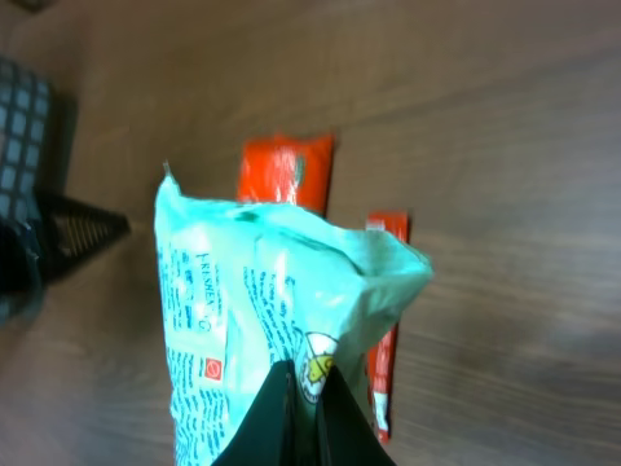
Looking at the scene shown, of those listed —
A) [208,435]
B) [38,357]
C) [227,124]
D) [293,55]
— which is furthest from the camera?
[38,357]

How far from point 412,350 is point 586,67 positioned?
0.690 feet

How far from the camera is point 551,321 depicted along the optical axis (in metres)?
0.24

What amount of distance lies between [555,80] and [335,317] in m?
0.26

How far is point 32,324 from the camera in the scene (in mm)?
597

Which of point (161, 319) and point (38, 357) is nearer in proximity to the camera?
point (161, 319)

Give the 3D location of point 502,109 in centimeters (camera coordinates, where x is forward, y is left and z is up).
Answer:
(27.9, -12.9, 8.3)

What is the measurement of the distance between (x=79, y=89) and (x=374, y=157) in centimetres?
52.1

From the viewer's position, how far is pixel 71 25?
2.218ft

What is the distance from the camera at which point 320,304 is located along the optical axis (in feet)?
0.29

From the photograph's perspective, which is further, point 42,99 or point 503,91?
point 42,99

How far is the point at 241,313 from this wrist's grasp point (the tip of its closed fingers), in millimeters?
23

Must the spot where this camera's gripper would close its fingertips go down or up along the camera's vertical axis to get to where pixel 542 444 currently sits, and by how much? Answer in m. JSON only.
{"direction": "down", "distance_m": 0.087}

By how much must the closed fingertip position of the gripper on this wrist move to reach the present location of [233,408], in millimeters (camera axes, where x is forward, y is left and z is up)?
(9, 19, -9)

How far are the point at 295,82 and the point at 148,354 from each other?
1.039ft

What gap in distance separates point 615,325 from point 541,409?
2.48 inches

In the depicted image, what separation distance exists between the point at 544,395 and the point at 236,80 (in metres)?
0.38

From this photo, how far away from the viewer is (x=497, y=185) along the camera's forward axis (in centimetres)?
27.4

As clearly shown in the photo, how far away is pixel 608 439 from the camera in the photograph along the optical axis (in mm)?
222

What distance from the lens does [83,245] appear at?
1.003 ft

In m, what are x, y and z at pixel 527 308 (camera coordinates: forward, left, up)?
(0.254, -0.132, -0.046)

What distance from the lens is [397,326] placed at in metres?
0.30

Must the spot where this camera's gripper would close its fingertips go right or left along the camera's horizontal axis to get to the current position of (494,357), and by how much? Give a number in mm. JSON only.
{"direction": "right", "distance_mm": 114}

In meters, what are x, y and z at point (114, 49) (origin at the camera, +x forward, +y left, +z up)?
(0.586, 0.275, 0.257)

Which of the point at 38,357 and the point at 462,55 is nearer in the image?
the point at 462,55

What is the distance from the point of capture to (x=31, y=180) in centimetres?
56.2

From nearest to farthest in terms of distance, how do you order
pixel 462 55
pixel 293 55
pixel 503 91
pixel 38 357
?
pixel 503 91
pixel 462 55
pixel 293 55
pixel 38 357
